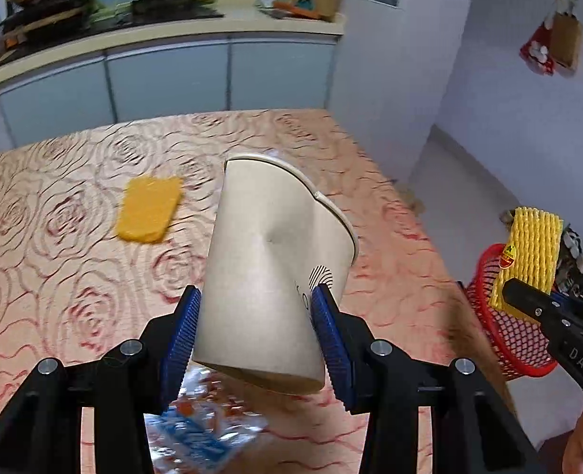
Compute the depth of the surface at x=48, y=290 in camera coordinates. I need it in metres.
0.20 metres.

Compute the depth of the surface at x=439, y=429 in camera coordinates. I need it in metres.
0.06 metres.

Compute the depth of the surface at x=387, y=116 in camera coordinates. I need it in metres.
0.83 metres.

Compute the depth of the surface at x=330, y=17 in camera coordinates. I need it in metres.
0.78 metres.

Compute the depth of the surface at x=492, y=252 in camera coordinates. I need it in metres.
0.35 metres.

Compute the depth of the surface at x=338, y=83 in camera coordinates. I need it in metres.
0.92 metres.

